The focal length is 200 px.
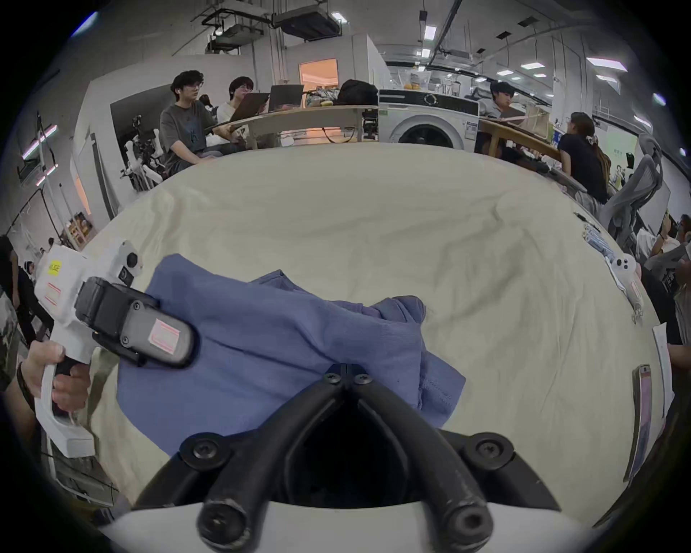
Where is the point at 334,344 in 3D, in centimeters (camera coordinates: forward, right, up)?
(11.3, -0.6, -3.9)

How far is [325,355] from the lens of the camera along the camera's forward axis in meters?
0.116

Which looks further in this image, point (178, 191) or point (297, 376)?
point (178, 191)

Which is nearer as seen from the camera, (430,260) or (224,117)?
(430,260)

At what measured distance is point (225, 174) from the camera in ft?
1.700

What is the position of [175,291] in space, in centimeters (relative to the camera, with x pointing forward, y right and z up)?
(13.5, -14.5, -1.3)

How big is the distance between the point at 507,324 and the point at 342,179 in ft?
1.125

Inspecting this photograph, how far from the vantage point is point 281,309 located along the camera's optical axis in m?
0.122

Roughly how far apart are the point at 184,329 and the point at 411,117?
1.302 metres

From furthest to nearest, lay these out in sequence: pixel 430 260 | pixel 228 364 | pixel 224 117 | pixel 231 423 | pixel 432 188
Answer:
pixel 224 117 > pixel 432 188 > pixel 430 260 > pixel 228 364 > pixel 231 423

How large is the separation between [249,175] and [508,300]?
56.8cm

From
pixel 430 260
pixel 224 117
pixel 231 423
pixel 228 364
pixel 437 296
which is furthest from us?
pixel 224 117

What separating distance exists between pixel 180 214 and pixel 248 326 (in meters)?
0.391

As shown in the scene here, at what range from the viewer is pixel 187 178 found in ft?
2.011

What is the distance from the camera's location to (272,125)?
3.372 feet

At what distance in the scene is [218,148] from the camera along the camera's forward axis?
3.751ft

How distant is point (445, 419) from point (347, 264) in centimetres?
15.1

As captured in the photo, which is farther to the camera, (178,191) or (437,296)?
(178,191)

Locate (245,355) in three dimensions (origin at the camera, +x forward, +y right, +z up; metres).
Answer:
(0.126, -0.071, -0.056)

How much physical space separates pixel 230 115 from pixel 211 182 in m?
1.438

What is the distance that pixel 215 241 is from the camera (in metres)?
0.240

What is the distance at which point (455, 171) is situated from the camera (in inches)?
16.07

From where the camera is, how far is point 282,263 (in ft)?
0.651
